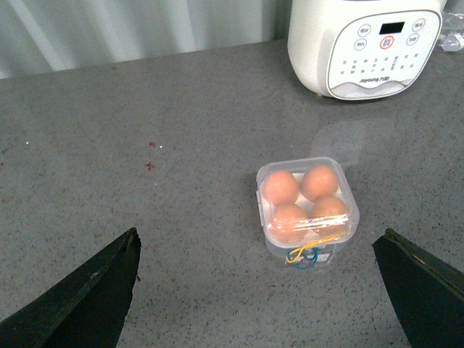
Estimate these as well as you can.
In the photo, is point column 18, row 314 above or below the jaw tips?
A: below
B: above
A

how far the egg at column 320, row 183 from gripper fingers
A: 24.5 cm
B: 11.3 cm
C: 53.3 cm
A

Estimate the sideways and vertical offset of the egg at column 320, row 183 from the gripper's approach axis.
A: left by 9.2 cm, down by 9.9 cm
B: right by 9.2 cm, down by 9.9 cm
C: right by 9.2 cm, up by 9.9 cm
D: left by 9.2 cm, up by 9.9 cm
B

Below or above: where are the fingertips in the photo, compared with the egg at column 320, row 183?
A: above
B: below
B

